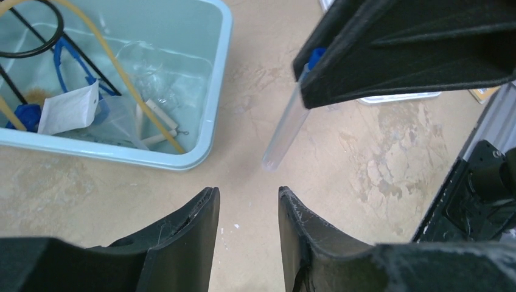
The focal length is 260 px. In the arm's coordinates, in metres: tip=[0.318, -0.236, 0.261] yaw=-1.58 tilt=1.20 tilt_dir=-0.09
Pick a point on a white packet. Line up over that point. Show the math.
White packet: at (70, 109)
Going straight down, the gripper lands at: (220, 225)
Error right in the image ≈ -0.195 m
Error up in the image ≈ 0.128 m
Image right, in the arm's axes = (cos(yaw), sin(yaw)) = (cos(-1.58), sin(-1.58)) = (-0.009, -1.000)
Image up, in the arm's axes = (-sin(yaw), cos(yaw)) = (1.000, -0.009)
Move = error right × image right + error up × image up = -0.195 × (-0.009, -1.000) + 0.128 × (1.000, -0.009) = (0.130, 0.194) m
Target = tip + move = (0.318, -0.236) + (0.130, 0.194) = (0.448, -0.042) m
Distance to move = √(0.130² + 0.194²) = 0.234 m
Lined up before moving (within 0.02 m)? 0.234 ≥ 0.02, so no
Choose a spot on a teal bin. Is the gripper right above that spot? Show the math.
Teal bin: at (214, 103)
Going straight down, the gripper lands at: (220, 225)
Error right in the image ≈ -0.021 m
Error up in the image ≈ 0.110 m
Image right, in the arm's axes = (cos(yaw), sin(yaw)) = (cos(-1.58), sin(-1.58)) = (-0.009, -1.000)
Image up, in the arm's axes = (-sin(yaw), cos(yaw)) = (1.000, -0.009)
Move = error right × image right + error up × image up = -0.021 × (-0.009, -1.000) + 0.110 × (1.000, -0.009) = (0.110, 0.020) m
Target = tip + move = (0.318, -0.236) + (0.110, 0.020) = (0.428, -0.216) m
Distance to move = √(0.110² + 0.020²) = 0.112 m
Lined up (within 0.02 m)? 0.112 ≥ 0.02, so no
